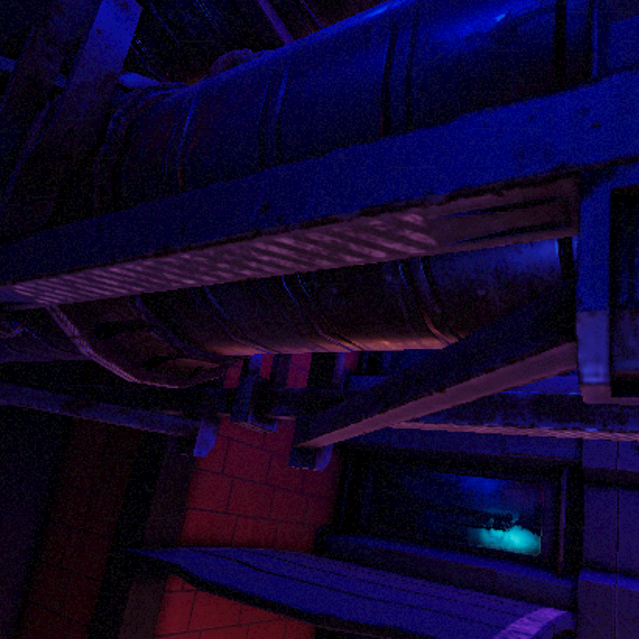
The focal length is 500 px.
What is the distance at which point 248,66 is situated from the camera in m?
2.23

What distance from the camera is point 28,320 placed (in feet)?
9.88

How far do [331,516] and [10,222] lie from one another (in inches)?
316

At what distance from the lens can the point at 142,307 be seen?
242 cm

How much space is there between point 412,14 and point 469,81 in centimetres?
38

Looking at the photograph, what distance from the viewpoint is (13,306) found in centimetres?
210

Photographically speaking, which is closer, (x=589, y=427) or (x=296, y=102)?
(x=296, y=102)

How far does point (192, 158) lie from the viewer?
2.07 metres

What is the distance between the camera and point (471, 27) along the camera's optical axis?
1.53 meters

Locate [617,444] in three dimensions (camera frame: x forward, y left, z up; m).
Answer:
(6.69, -4.16, -1.77)

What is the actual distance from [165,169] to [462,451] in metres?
7.02

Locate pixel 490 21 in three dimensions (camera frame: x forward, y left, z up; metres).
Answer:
(1.50, -0.48, 0.82)

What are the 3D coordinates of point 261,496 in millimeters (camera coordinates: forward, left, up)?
(7300, 885, -2709)

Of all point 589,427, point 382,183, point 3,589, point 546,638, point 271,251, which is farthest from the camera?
point 3,589

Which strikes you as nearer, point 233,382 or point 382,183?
point 382,183

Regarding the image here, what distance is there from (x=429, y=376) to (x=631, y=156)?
0.84 m

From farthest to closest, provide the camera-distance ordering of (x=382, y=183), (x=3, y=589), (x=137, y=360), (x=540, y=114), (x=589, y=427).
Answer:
(x=3, y=589), (x=137, y=360), (x=589, y=427), (x=382, y=183), (x=540, y=114)

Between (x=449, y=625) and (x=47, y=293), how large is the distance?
368 cm

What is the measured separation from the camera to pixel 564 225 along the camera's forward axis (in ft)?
3.24

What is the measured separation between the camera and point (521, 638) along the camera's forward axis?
3.55 m

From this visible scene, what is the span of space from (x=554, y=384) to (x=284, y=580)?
5.23 metres

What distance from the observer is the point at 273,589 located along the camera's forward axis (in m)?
4.13

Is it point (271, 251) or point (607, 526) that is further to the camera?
point (607, 526)
